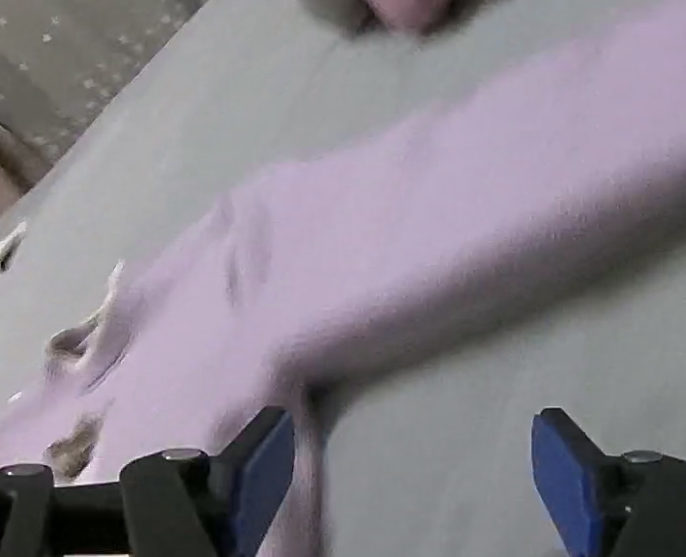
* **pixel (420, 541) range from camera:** 21.7cm
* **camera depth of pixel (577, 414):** 20.0cm
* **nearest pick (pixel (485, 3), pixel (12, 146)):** pixel (485, 3)
